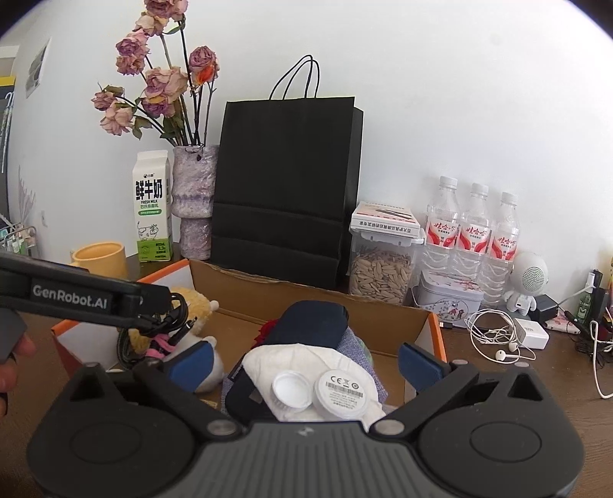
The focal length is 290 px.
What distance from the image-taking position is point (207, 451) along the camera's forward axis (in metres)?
0.047

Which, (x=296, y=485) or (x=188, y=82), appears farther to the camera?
(x=188, y=82)

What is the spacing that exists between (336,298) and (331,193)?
0.619 ft

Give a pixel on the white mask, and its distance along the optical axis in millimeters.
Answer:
[306, 364], 200 millimeters

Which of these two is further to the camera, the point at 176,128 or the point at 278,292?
the point at 176,128

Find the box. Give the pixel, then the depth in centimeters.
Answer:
(435, 330), 26.0 centimeters

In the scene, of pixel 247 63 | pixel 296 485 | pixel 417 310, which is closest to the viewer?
pixel 296 485

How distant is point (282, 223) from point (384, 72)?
356 mm

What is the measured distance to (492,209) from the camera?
42.9cm

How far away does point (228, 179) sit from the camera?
49.1 centimetres

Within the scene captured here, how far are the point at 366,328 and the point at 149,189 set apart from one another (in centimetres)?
47.8

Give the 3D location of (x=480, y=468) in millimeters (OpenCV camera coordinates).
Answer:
(33, 37, 38)

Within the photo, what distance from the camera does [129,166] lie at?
70.3 cm

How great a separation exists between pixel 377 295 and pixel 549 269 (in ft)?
1.275

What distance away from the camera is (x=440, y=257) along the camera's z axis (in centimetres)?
46.5

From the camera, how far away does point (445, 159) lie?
44.8 centimetres

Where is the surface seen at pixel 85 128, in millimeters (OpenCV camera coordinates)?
(-858, -574, 735)

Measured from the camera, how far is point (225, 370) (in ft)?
0.923

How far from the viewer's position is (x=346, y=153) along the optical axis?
15.70 inches
